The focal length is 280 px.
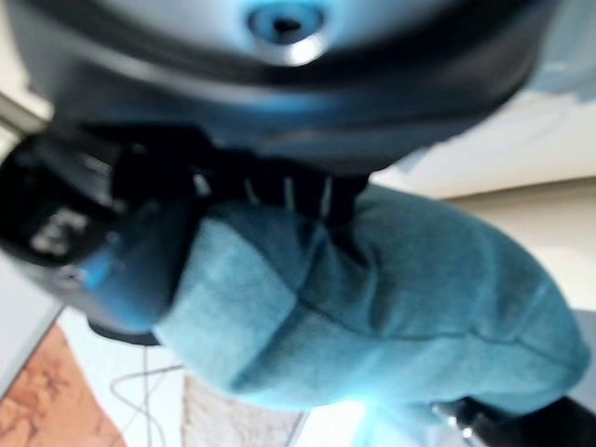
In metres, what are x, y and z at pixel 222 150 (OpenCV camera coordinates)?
(-0.018, -0.020, 0.068)

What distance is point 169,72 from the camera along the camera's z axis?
4.5 centimetres

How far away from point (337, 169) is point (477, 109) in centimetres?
3.4

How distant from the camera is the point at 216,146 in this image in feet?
0.21

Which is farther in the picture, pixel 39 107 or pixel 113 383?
pixel 113 383

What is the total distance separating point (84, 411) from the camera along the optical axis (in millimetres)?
783

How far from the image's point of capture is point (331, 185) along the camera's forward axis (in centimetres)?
8.7

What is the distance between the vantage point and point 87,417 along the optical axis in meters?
0.79

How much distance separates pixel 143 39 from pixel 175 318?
0.07 meters

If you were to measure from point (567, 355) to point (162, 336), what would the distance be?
20.8 cm

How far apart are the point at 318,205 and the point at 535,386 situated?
17.8 centimetres

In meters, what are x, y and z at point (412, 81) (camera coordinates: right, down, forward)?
(0.019, -0.025, 0.047)

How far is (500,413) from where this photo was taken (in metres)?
0.21

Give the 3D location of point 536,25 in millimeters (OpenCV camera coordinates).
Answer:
(36, -31, 41)

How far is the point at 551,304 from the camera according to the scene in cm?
14.0

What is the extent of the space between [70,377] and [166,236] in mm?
997

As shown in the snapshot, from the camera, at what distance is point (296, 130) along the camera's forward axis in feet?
0.18

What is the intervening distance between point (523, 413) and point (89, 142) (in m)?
0.31

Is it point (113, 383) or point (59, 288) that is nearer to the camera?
point (59, 288)

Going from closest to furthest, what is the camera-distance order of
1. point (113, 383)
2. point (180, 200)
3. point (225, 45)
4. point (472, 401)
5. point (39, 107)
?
point (225, 45) → point (180, 200) → point (472, 401) → point (39, 107) → point (113, 383)

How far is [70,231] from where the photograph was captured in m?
0.05

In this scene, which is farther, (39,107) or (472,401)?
(39,107)

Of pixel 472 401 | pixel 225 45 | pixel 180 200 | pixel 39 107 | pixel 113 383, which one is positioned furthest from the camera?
pixel 113 383
